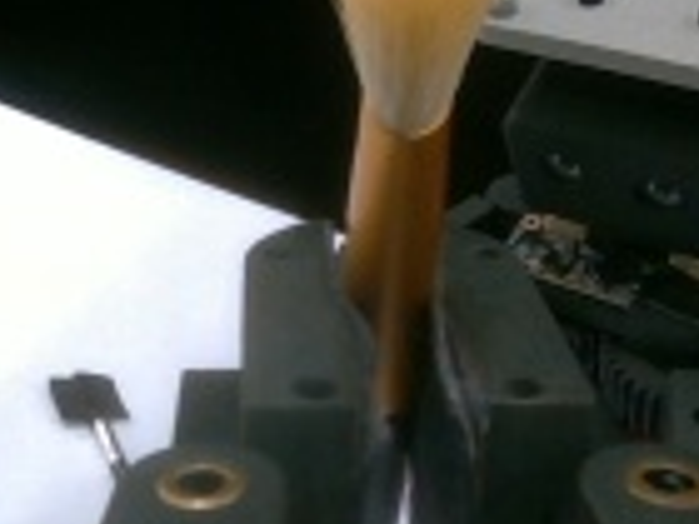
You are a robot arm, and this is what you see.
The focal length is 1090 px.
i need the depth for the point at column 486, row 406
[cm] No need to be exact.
I'd say 8 centimetres.

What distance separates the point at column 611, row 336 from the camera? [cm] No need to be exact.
Looks like 22 centimetres.

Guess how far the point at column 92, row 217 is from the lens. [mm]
501 millimetres.

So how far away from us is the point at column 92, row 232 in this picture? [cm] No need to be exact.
The point at column 92, row 232 sits about 49 centimetres away.

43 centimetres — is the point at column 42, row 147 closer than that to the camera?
nope

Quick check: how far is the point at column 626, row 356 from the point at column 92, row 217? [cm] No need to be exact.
Roughly 34 centimetres in a straight line.

